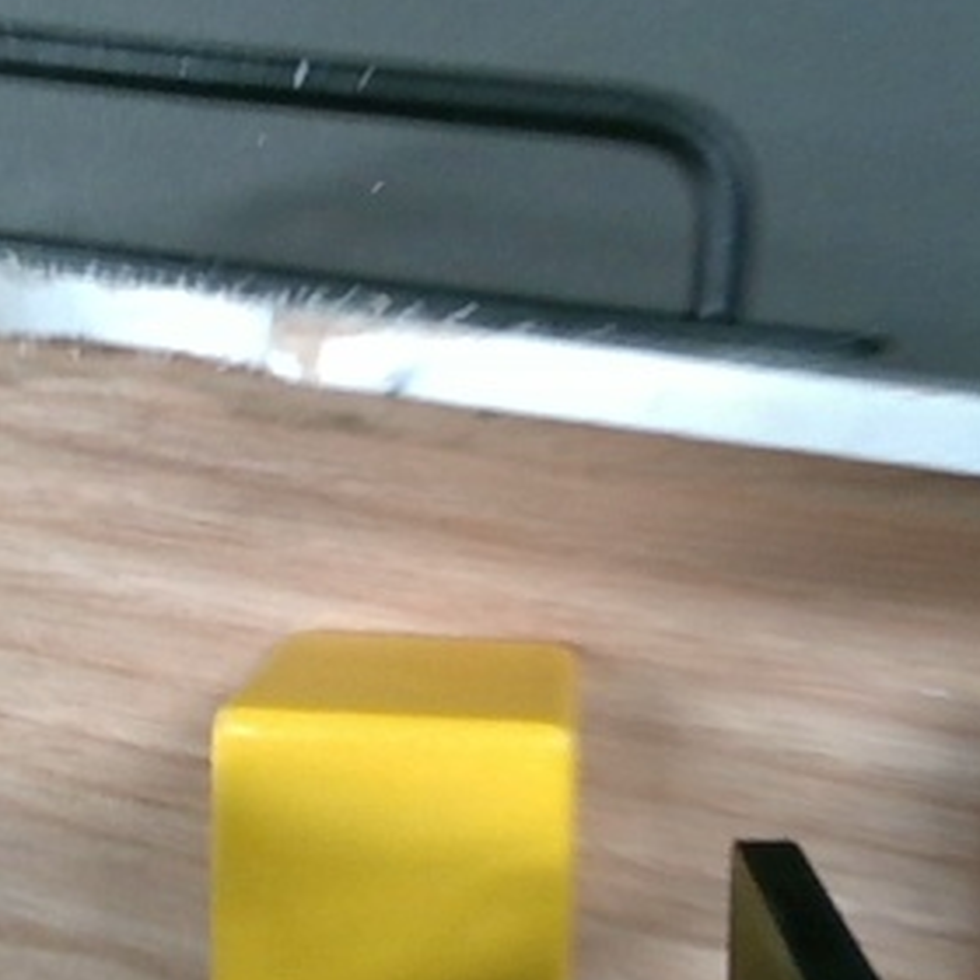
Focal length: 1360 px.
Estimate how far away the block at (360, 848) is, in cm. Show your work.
Actual span ≈ 4.5 cm
Edges: (211, 844), (575, 856)
Span in pixels = √((575 − 211)² + (856 − 844)²) = 364 px
Distance = focal length × actual span / span in pixels = 1360 × 4.5 / 364 = 16.8 cm
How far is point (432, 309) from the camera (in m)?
0.18
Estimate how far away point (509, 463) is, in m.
0.23
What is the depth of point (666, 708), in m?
0.23
